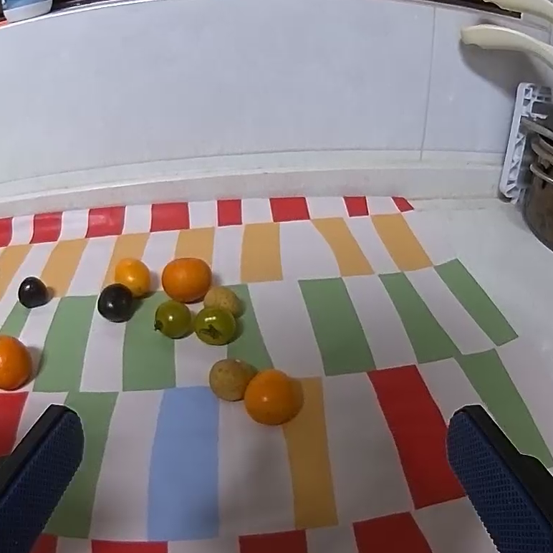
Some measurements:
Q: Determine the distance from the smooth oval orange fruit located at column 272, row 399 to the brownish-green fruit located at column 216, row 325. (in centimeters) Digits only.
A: 7.9
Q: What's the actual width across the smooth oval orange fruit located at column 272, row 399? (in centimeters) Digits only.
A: 3.4
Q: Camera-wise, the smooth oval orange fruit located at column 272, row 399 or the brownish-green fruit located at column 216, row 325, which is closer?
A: smooth oval orange fruit
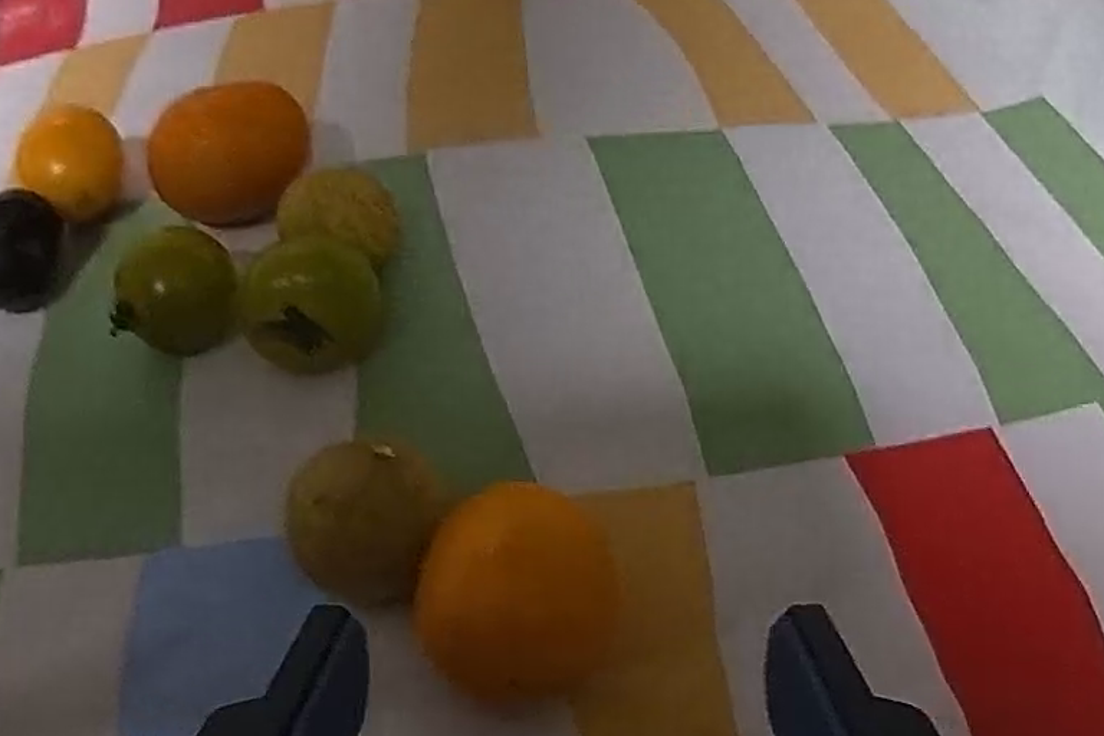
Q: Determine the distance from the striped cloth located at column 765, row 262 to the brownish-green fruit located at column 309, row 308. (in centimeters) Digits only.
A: 10.8
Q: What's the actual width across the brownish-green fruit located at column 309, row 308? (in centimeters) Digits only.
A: 2.9
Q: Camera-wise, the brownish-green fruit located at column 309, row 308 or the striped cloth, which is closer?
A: brownish-green fruit
